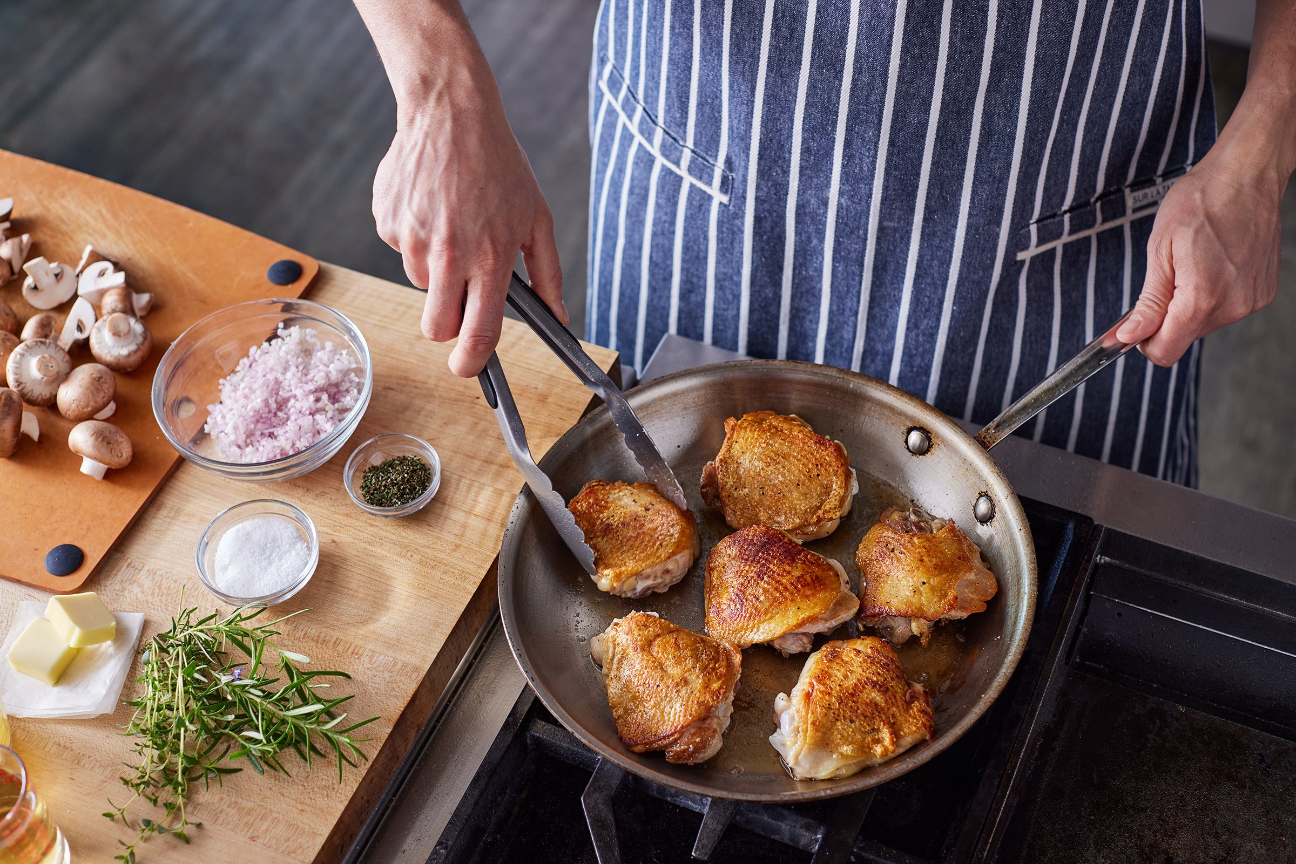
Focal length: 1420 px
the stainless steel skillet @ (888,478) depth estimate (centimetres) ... 82
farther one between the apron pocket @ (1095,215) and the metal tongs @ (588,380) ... apron pocket
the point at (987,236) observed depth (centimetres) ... 88
